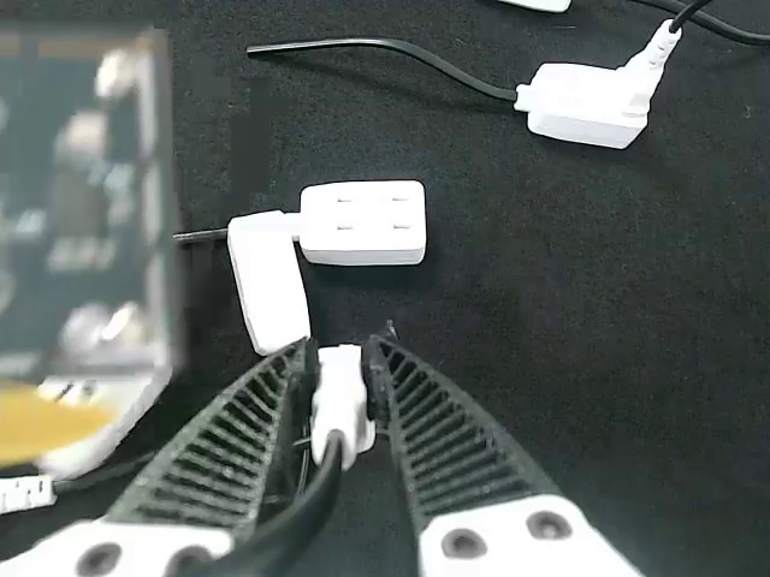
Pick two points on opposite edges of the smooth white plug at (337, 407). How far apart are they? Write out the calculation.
True size ≈ 1.2 cm
Opposite edges: (312, 407), (366, 407)
Apparent size = 366 − 312 = 54 px
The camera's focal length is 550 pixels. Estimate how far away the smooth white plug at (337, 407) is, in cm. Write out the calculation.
Depth = focal length × true size / apparent size = 550 × 1.2 / 54 = 12.2 cm
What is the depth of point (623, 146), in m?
0.25
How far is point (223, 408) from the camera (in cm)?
10.5
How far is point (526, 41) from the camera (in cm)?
27.0
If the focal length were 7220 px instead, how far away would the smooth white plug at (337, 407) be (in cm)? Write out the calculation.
Depth = focal length × true size / apparent size = 7220 × 1.2 / 54 = 160.4 cm
